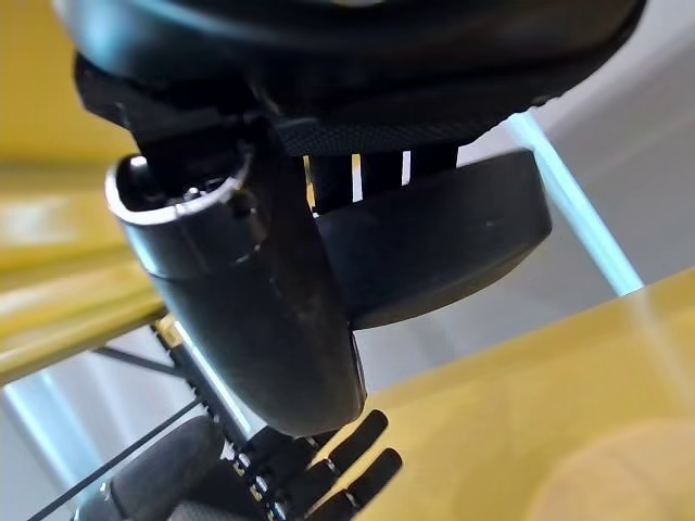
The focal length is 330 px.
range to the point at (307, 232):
62 millimetres
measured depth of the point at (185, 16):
42 millimetres
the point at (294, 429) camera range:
88 millimetres
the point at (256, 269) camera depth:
56 millimetres
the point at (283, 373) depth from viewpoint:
71 millimetres
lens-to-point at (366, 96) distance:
53 millimetres
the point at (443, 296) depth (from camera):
82 millimetres
